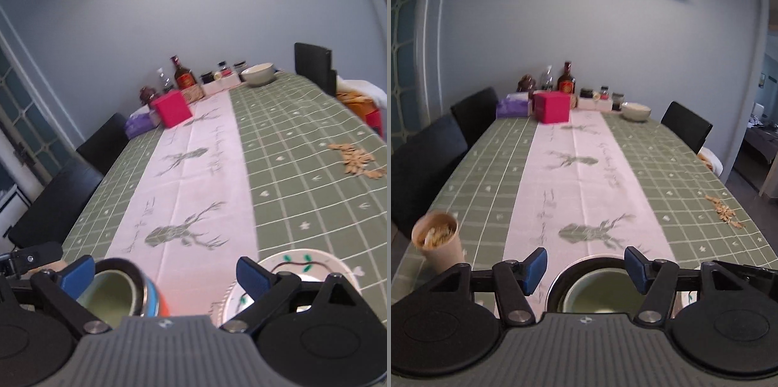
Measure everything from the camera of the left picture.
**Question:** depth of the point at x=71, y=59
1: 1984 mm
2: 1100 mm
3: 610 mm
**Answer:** 2: 1100 mm

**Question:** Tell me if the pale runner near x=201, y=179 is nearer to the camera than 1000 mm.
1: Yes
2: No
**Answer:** 1: Yes

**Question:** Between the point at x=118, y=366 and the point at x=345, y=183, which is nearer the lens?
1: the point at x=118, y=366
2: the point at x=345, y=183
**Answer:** 1: the point at x=118, y=366

